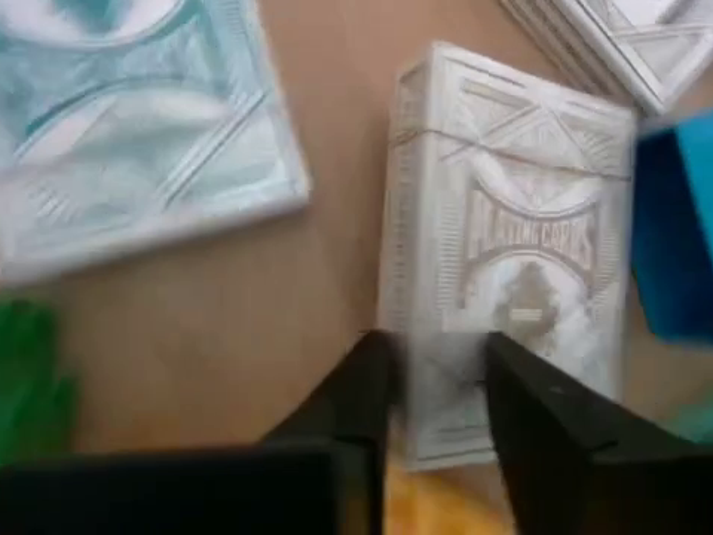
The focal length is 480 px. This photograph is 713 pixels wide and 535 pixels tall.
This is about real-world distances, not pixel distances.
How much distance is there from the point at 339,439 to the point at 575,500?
3.2cm

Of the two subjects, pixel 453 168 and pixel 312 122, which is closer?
pixel 453 168

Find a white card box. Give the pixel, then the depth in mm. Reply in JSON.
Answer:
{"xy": [525, 260], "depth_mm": 112}

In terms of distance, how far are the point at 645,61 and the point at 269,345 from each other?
137 millimetres

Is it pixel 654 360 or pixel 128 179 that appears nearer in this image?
pixel 128 179

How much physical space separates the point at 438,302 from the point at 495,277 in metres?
0.016

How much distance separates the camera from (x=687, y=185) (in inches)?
5.08

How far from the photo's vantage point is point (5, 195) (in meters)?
0.111

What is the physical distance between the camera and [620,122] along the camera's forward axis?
123 mm

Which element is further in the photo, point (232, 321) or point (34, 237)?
point (232, 321)

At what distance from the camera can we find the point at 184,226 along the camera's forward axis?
116mm

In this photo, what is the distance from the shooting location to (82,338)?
0.128m

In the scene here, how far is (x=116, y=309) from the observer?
0.130 m

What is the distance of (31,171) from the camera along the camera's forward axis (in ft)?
0.368

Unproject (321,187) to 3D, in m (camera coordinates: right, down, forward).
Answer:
(-0.010, -0.023, 0.139)

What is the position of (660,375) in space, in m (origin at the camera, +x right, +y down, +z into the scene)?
(0.100, 0.036, 0.150)

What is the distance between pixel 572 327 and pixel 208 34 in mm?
115

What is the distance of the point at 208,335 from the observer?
13.3 centimetres
